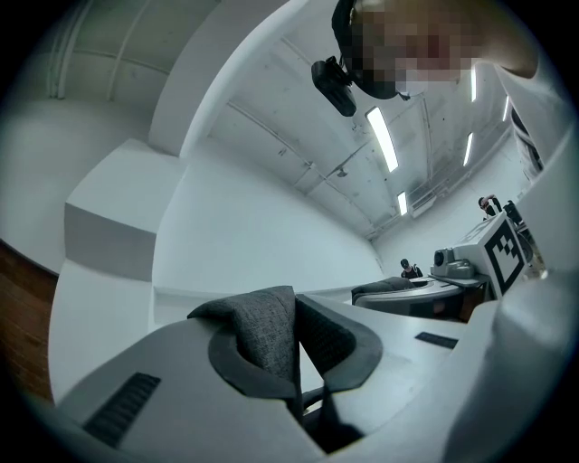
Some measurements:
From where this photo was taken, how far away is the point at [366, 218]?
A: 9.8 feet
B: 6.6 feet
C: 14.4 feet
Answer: A
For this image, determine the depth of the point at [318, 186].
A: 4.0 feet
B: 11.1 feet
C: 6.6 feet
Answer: C
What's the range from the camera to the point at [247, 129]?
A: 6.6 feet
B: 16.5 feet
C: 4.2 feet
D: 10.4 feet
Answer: C
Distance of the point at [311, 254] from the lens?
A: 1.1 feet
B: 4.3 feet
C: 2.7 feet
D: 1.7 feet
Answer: B
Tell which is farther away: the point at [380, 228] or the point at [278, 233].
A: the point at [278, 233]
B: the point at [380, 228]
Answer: B
